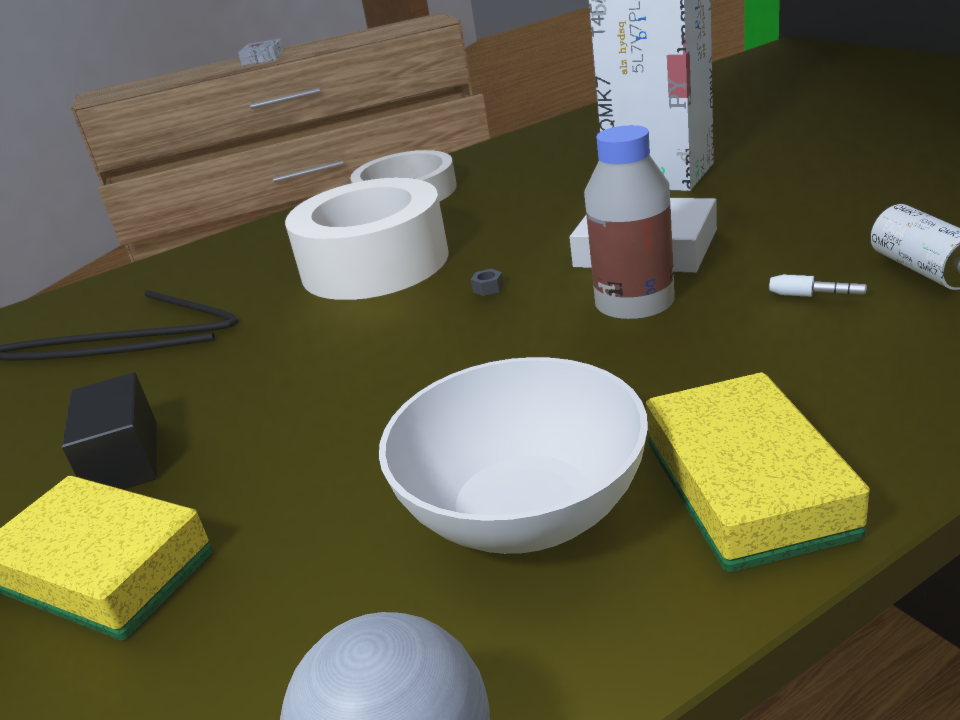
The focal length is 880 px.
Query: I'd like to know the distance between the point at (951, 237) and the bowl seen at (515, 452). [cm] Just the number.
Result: 28.6
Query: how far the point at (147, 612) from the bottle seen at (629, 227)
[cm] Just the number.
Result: 32.6
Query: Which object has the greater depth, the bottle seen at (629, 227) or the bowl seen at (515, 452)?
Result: bottle
